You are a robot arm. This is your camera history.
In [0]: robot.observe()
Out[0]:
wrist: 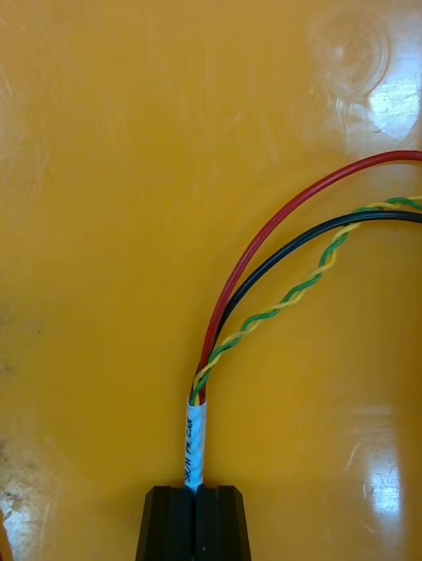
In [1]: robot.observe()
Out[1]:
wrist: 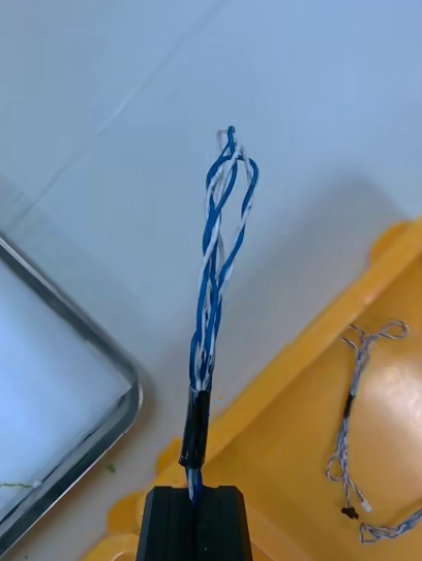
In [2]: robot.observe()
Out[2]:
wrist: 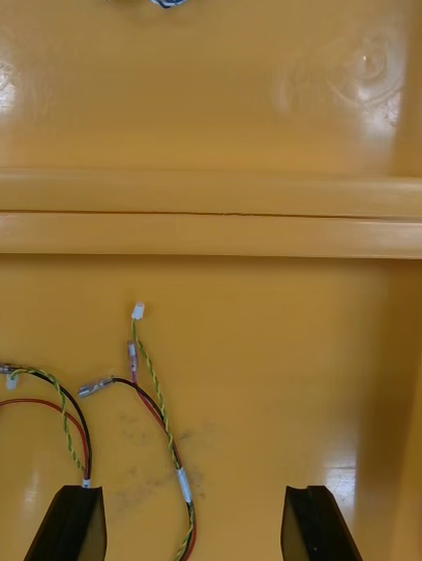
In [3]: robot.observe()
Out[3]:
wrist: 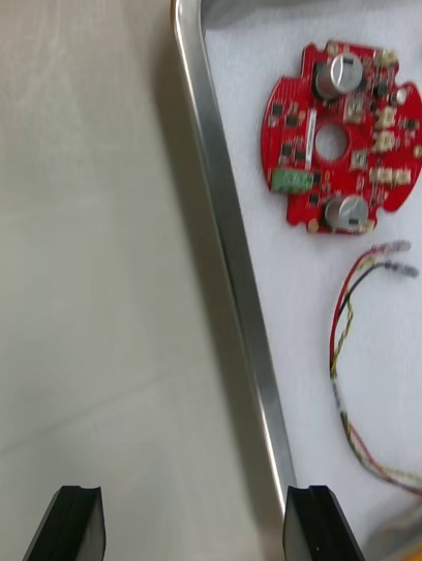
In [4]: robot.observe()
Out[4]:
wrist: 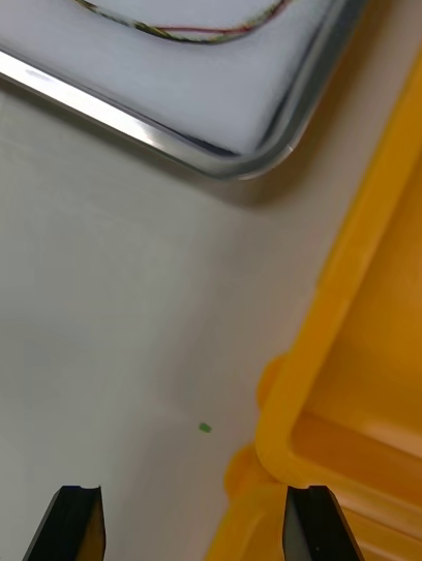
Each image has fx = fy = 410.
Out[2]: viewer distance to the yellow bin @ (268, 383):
0.236 m
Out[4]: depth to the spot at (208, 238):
0.253 m
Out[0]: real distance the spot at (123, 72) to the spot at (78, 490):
0.094 m
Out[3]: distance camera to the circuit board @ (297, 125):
0.202 m
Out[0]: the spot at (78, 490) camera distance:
0.095 m
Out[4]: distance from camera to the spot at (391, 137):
0.182 m
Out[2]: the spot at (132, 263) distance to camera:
0.217 m
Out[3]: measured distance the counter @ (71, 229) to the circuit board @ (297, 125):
0.118 m
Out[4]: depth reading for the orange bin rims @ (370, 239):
0.185 m
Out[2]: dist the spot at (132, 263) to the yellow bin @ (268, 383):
0.103 m
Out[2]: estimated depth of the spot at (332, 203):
0.156 m
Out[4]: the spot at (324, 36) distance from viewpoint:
0.235 m
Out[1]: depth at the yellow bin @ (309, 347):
0.264 m
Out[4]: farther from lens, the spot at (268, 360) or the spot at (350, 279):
the spot at (268, 360)
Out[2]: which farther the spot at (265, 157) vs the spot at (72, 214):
the spot at (265, 157)
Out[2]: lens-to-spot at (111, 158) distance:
0.206 m
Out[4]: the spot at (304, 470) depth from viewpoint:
0.190 m
